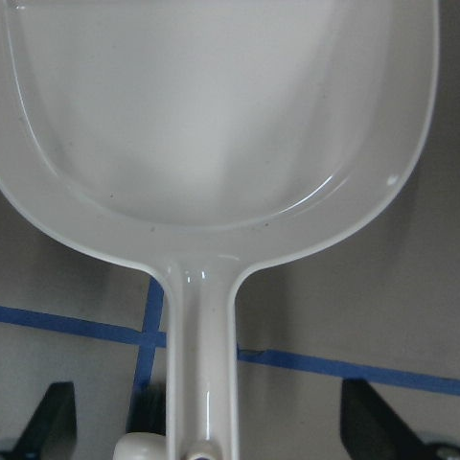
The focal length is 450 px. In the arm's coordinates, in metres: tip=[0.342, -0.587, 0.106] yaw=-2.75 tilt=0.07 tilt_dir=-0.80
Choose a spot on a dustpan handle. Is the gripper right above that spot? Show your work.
Dustpan handle: pixel (201, 383)
Going straight down, the gripper lands at: (203, 362)
Offset right in the picture ≈ -0.002 m
Offset up in the picture ≈ -0.009 m
Picture right, in the arm's axes = (cos(yaw), sin(yaw)) = (cos(-2.75), sin(-2.75)) = (-0.924, -0.382)
Picture up, in the arm's axes = (-sin(yaw), cos(yaw)) = (0.382, -0.924)
Move = offset right * picture right + offset up * picture up = -0.002 * (-0.924, -0.382) + (-0.009) * (0.382, -0.924) = (-0.002, 0.009) m
Target = tip + move = (0.342, -0.587) + (-0.002, 0.009) = (0.340, -0.578) m
Length of the move = sqrt((-0.002)^2 + 0.009^2) = 0.009 m
Lined up (within 0.02 m)? 0.009 < 0.02, so yes
